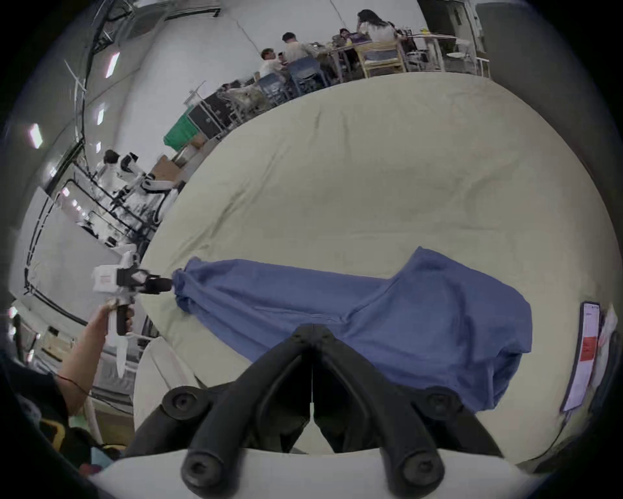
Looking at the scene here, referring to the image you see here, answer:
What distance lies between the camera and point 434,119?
1.113ft

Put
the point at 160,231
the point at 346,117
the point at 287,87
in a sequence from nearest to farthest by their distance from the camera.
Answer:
the point at 346,117, the point at 160,231, the point at 287,87

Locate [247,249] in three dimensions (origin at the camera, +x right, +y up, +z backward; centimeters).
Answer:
(-13.8, 0.1, -38.3)

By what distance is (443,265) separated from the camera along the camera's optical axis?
0.644 ft

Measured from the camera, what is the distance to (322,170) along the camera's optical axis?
404mm

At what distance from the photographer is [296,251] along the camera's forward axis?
0.320 metres

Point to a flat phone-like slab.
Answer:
(588, 354)

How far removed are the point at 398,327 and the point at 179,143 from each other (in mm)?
10267

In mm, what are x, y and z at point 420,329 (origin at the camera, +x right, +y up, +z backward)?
(127, -93, -179)

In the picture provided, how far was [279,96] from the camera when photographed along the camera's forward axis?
297.1cm

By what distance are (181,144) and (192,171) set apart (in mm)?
5069

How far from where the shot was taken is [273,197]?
0.432 meters

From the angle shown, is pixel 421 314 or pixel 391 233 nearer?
pixel 421 314

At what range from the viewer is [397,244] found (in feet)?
0.808

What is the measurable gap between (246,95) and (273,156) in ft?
12.212

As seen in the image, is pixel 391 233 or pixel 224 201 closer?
pixel 391 233

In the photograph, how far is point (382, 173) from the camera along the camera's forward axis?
12.72 inches

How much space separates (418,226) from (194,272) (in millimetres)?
458
